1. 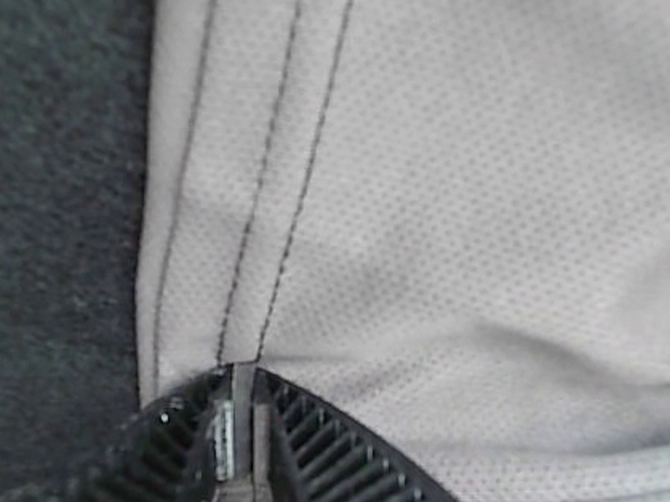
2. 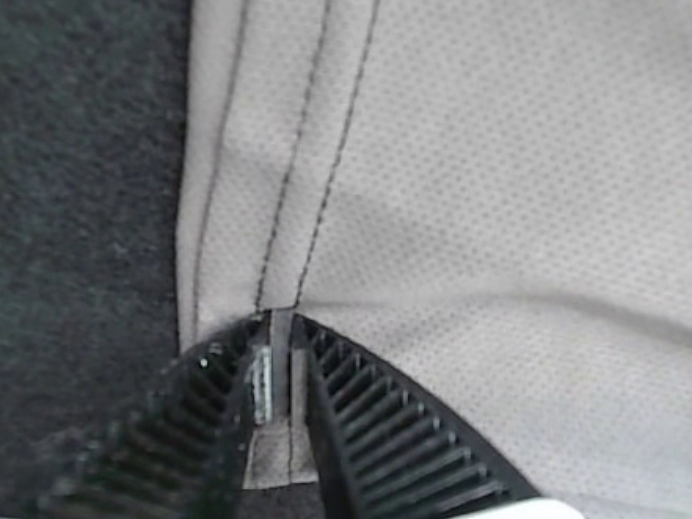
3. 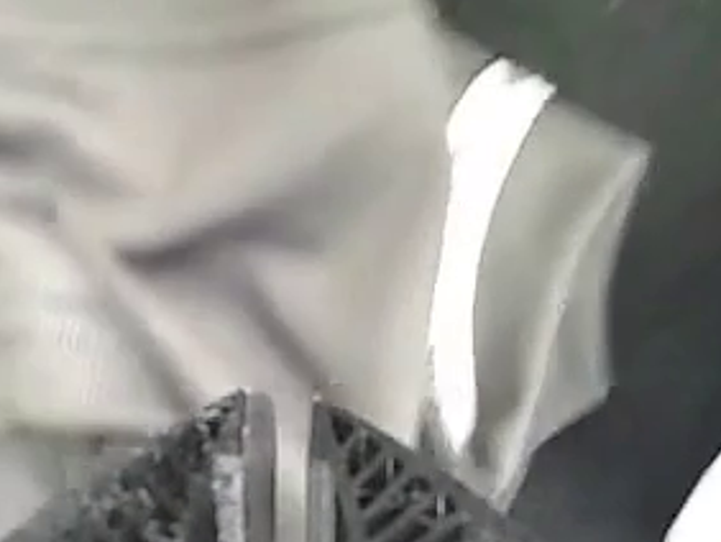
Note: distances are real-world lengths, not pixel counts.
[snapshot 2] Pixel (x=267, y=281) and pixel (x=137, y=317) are 27 mm apart.
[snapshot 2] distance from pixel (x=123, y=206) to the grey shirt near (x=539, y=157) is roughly 76 mm
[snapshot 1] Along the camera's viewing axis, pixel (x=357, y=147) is 123 mm out.
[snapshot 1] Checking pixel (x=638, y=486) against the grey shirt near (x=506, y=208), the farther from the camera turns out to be pixel (x=638, y=486).
